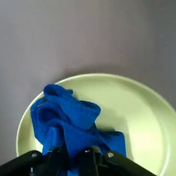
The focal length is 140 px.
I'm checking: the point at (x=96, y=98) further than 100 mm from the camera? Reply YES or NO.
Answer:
YES
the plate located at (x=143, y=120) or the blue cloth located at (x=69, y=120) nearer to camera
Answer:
The blue cloth
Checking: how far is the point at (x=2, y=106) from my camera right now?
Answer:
Around 174 mm
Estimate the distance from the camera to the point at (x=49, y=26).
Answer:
Around 150 mm
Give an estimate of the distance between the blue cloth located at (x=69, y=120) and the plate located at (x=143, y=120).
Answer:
Around 84 mm
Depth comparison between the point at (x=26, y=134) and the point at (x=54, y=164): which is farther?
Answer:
The point at (x=26, y=134)
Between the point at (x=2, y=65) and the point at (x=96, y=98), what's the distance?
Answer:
Around 116 mm
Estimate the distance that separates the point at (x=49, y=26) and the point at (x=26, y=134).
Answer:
Around 126 mm
